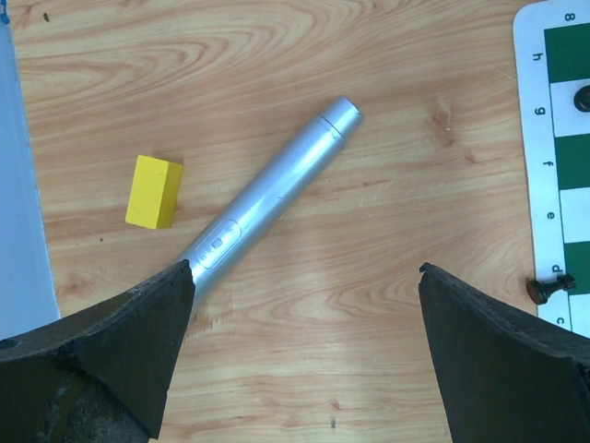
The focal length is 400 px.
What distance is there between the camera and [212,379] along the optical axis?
1.027 ft

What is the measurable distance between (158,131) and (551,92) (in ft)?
0.94

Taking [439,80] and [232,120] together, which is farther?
[232,120]

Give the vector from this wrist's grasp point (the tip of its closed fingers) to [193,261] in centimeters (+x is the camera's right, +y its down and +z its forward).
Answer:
(-7.3, 0.8, 12.3)

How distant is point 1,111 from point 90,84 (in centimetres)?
9.3

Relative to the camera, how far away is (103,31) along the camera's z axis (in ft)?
1.04

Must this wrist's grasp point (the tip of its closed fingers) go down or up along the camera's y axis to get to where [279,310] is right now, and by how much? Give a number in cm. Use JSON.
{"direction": "down", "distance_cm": 4.9}

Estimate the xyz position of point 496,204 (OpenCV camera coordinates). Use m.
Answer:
(0.143, -0.012, 0.276)

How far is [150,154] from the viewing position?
1.029 feet

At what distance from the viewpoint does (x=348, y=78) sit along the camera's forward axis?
0.29 m

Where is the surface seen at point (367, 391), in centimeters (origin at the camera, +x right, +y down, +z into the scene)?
(5.5, 12.8, 29.5)

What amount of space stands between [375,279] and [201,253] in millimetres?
126

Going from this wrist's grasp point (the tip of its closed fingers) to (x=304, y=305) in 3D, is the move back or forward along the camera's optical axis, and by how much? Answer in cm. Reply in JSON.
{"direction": "forward", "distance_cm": 15.1}

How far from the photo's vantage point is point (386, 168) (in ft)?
0.94

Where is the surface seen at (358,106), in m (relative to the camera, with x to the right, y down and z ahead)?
(0.046, -0.083, 0.289)

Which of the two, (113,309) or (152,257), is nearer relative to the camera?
(113,309)

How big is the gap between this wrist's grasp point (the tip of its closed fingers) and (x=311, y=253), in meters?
0.15

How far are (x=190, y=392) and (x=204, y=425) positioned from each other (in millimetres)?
28

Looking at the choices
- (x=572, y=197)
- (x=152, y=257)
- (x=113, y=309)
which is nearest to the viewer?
(x=113, y=309)

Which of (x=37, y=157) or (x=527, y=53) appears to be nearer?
(x=527, y=53)

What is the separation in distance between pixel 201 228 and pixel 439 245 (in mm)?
178

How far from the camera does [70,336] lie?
0.08 metres

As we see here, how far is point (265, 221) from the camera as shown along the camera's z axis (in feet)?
0.90

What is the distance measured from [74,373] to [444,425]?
289 millimetres

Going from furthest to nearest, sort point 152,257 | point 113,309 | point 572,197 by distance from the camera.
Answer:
point 152,257 → point 572,197 → point 113,309

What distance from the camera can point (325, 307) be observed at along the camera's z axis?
0.976 feet

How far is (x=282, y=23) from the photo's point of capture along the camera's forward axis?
295mm
